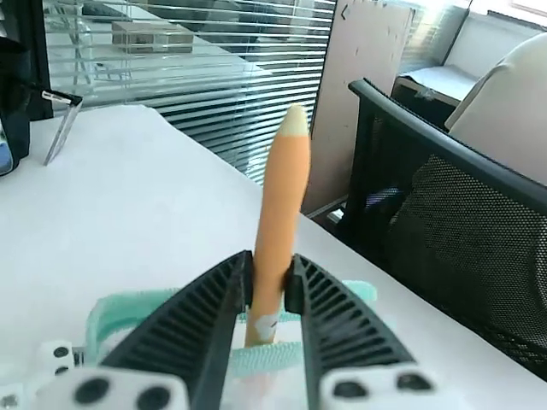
The orange pen at pixel 279,206 and the spot at pixel 197,337 differ in depth, and the closer of them is the spot at pixel 197,337.
Seen from the camera, the spot at pixel 157,130 lies at a depth of 26 in.
Seen from the camera, the spot at pixel 197,268 lies at a depth of 17 in.
The depth gap between the spot at pixel 228,295 and the farther spot at pixel 166,246 is 13 in.
Along the camera's viewing axis, the spot at pixel 365,357 is 3 in out.
The distance between the lens and the spot at pixel 24,87 is 18 in.
